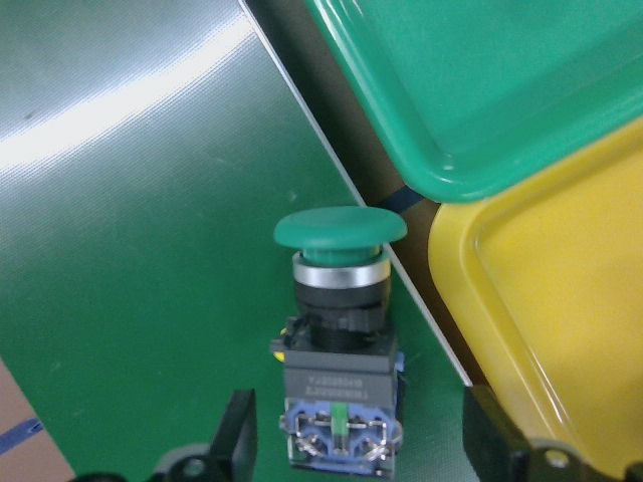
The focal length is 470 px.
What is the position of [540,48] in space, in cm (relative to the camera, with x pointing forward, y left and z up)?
(20.3, -9.4, 8.4)

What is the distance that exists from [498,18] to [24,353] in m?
0.239

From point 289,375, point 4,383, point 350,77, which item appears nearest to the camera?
point 289,375

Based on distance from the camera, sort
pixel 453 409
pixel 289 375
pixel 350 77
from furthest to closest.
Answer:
1. pixel 350 77
2. pixel 453 409
3. pixel 289 375

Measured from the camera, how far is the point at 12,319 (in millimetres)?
178

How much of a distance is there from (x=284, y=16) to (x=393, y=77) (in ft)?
0.198

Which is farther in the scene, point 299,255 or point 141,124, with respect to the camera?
point 141,124

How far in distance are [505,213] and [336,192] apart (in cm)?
9.7

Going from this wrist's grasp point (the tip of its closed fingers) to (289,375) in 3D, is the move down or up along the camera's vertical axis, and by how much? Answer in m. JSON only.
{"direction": "up", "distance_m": 0.019}

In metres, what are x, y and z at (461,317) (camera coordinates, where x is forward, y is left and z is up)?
(0.195, -0.058, -0.032)

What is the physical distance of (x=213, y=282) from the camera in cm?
16.8

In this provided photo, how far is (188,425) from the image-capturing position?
17.5 centimetres

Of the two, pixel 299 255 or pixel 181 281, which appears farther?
pixel 181 281

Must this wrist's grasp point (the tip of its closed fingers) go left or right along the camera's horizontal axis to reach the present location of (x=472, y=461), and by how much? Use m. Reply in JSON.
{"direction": "right", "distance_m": 0.034}

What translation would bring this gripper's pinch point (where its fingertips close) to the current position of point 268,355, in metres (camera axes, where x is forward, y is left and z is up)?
(0.009, 0.032, 0.016)

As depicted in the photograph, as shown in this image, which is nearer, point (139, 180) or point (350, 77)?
point (139, 180)

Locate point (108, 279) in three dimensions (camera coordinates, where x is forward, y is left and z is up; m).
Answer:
(0.173, 0.080, -0.014)

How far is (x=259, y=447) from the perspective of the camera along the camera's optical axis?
173 mm

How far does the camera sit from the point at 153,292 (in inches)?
6.74

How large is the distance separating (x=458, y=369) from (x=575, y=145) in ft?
0.320

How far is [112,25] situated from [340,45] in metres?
0.084

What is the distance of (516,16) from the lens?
7.97 inches

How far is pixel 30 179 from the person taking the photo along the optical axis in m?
0.172

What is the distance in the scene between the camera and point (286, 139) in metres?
0.160

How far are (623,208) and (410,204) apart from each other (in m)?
0.094

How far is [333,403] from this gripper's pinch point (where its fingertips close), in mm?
30

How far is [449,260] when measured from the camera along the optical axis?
193mm
